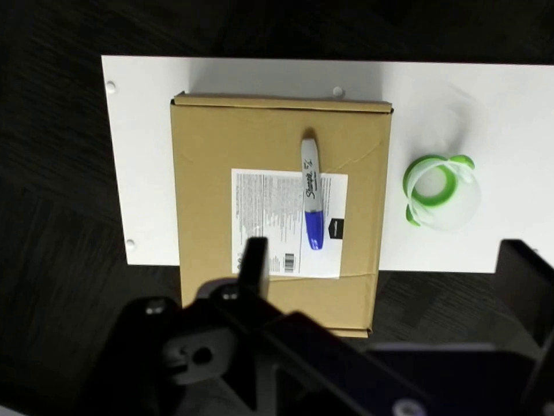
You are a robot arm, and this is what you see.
The z-distance from the camera to the brown cardboard box at pixel (365, 219) is 51.4 cm.
Between the surface at (124, 268) and the surface at (373, 396), the object deeper in the scene is the surface at (124, 268).
From the surface at (101, 316) to the brown cardboard box at pixel (365, 219) it is 117.6 cm.
